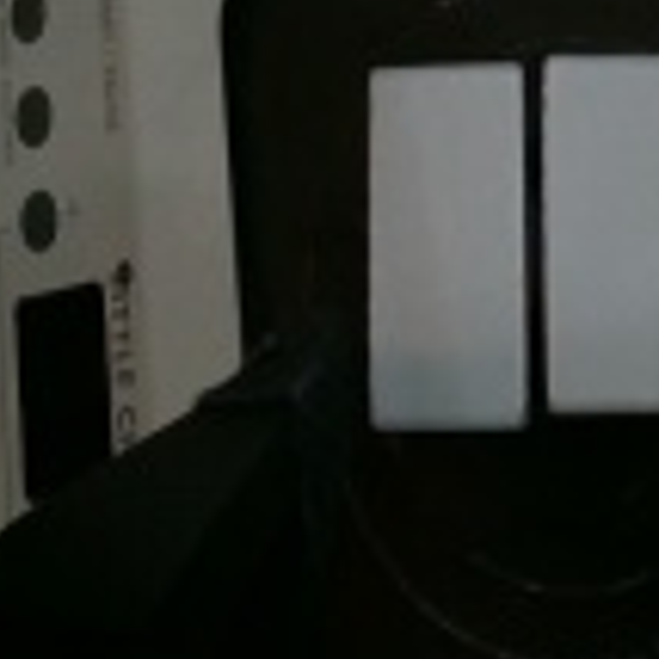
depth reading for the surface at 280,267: 6.7 inches
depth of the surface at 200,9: 6.7 inches
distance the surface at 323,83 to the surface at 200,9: 0.9 inches
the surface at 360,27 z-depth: 6.6 inches
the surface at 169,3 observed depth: 6.8 inches
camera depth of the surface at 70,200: 7.1 inches
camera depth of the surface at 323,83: 6.7 inches
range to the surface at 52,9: 7.1 inches
